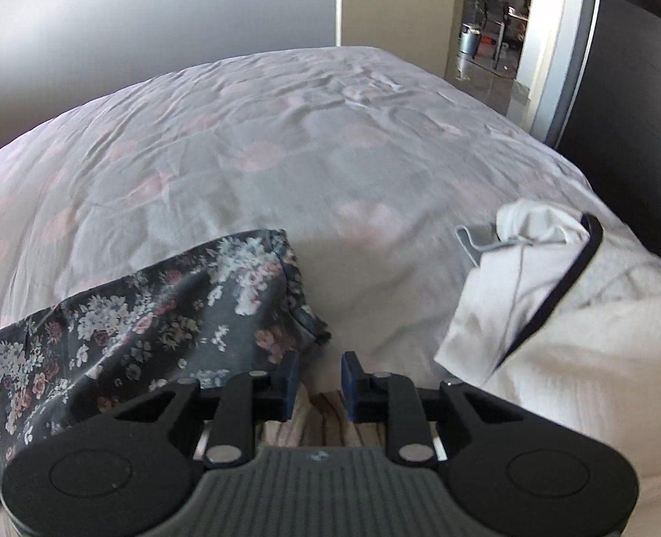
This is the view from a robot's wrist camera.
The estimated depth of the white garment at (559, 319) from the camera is 18.8cm.
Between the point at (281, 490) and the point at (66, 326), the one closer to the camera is the point at (281, 490).
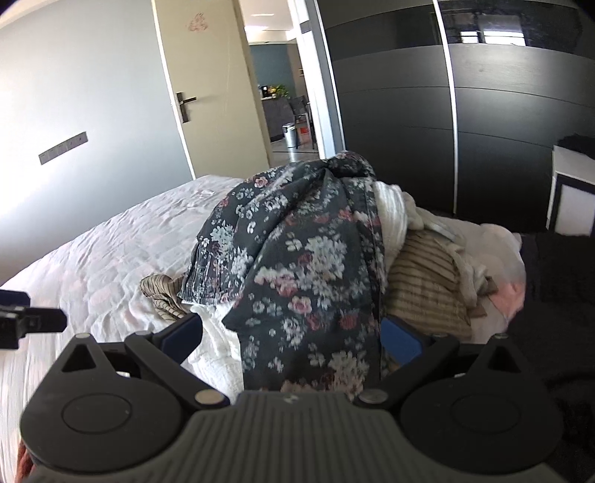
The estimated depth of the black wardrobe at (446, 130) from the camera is 123.4cm.
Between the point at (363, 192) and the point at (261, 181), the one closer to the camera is the point at (363, 192).
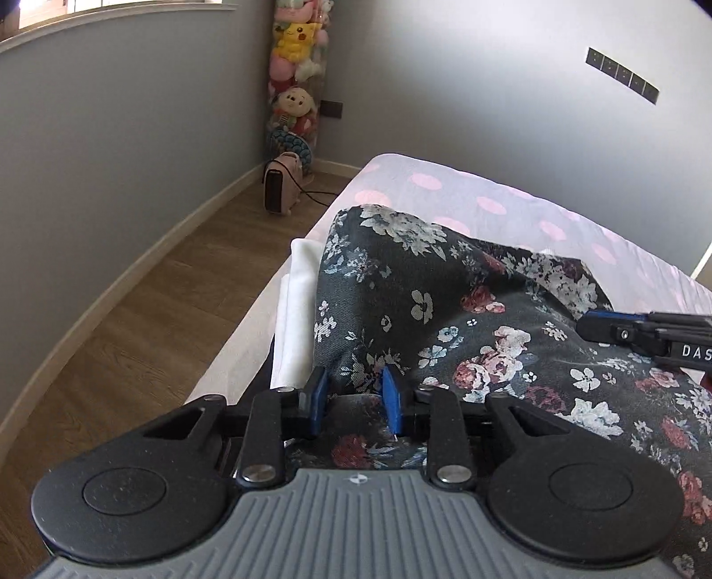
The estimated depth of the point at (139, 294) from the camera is 97.0cm.
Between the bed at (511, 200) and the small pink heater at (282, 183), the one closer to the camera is the bed.
